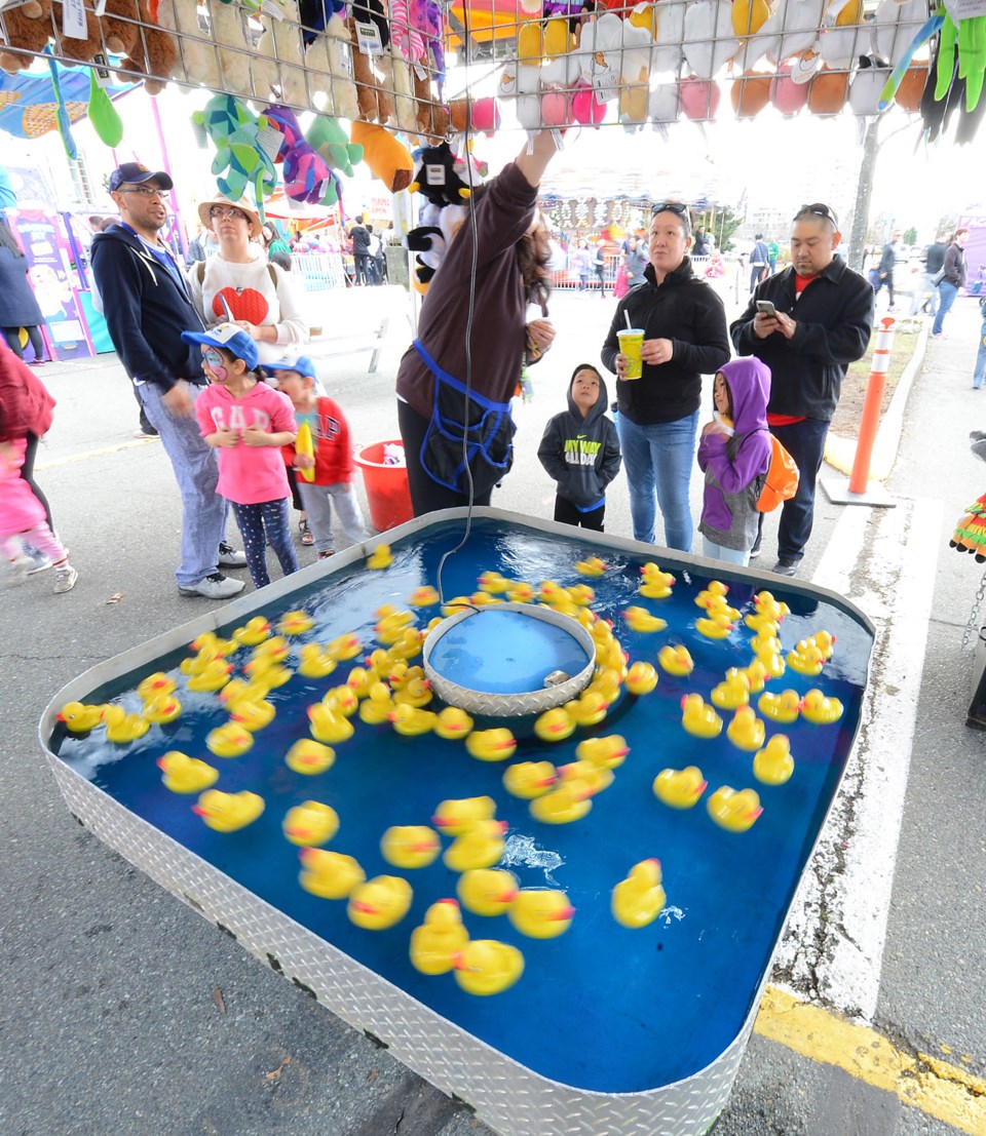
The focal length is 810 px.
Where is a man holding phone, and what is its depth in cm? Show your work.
Position in the image: (804, 356)
Endpoints: (787, 574), (818, 202)
Span in pixels = sqrt((818 - 787)^2 + (574 - 202)^2) = 373 px
Actual span: about 157.3 cm
Depth = focal length * actual span / span in pixels = 810 * 157.3 / 373 = 341.6 cm
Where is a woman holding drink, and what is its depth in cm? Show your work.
Position in the image: (664, 375)
Endpoints: (653, 542), (674, 201)
Span in pixels = sqrt((674 - 653)^2 + (542 - 201)^2) = 342 px
Actual span: about 137.1 cm
Depth = focal length * actual span / span in pixels = 810 * 137.1 / 342 = 324.7 cm
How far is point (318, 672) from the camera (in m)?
1.806
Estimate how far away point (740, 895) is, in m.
1.386
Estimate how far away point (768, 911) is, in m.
1.364
